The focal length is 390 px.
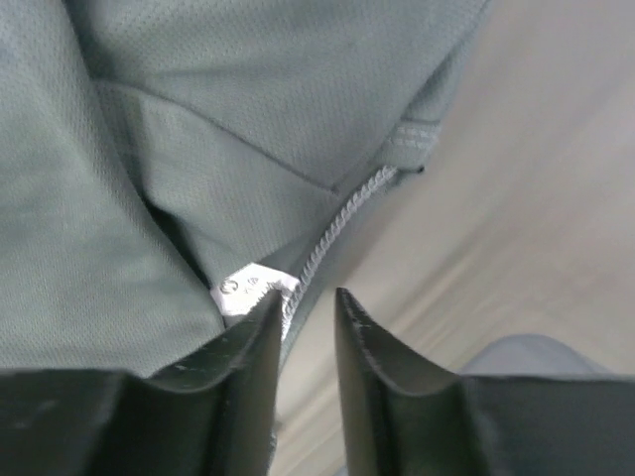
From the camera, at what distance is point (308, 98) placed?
0.360 feet

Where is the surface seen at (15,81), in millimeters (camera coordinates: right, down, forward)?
(-72, -38, 92)

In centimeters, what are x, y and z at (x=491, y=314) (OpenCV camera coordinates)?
(8.2, 3.5, 18.2)

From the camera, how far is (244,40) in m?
0.100

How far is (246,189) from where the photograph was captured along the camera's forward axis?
0.117 m

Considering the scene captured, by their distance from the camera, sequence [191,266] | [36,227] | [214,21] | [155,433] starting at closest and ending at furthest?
1. [155,433]
2. [214,21]
3. [36,227]
4. [191,266]

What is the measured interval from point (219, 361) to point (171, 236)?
2.56 inches

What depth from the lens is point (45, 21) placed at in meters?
0.084

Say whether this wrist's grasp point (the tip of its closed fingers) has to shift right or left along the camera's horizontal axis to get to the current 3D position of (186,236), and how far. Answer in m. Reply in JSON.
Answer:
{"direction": "left", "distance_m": 0.040}

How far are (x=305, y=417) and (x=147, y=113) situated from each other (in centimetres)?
16.3

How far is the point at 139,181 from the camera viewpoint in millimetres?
114

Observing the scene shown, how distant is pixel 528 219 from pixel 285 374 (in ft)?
0.403

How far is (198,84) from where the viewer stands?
103mm

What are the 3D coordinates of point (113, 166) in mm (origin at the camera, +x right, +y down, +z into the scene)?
(-56, -21, 106)

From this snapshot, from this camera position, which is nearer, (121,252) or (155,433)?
(155,433)

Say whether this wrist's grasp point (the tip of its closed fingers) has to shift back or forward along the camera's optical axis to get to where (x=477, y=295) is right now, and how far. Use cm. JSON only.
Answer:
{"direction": "forward", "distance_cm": 2.3}

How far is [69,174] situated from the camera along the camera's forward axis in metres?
0.107

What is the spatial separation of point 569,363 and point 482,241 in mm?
112

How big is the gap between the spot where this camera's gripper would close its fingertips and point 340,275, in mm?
15

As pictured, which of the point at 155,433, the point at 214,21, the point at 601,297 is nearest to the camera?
the point at 155,433

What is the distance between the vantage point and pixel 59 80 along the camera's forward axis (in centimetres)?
9.1

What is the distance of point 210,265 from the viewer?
13.8cm

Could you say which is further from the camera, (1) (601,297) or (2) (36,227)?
(1) (601,297)

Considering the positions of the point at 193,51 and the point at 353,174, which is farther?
the point at 353,174

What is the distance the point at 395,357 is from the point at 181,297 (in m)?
0.094

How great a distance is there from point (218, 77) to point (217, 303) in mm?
84

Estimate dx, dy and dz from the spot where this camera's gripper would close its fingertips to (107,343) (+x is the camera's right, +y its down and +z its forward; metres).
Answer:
(-0.079, 0.020, 0.004)
